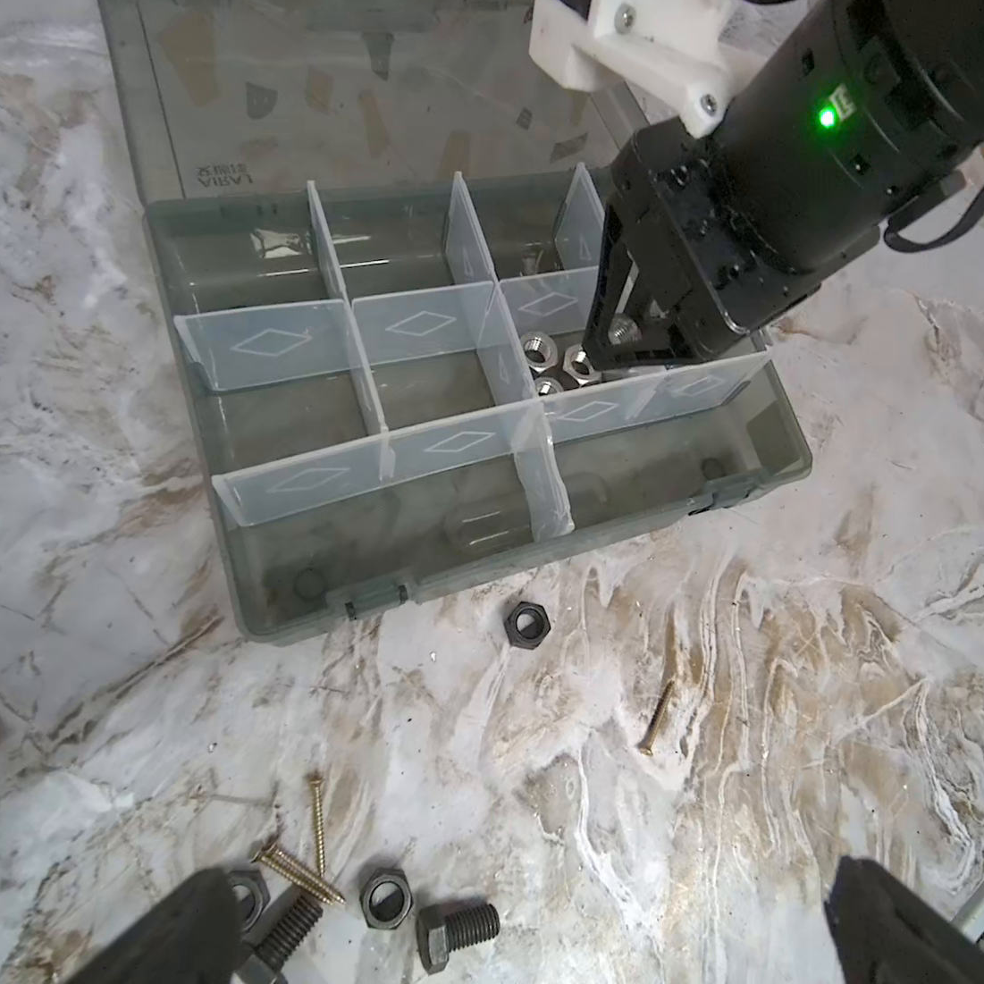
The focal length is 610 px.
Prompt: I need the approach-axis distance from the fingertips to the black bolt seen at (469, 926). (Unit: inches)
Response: 4.3 inches or so.

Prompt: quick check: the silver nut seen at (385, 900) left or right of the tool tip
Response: I'd say left.

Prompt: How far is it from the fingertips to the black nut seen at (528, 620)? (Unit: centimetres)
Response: 22.7 centimetres from the fingertips.

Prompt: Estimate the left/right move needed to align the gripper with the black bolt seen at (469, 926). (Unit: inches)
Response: Something like 1.1 inches to the left.

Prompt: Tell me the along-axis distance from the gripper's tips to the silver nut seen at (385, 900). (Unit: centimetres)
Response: The silver nut seen at (385, 900): 11.8 centimetres.

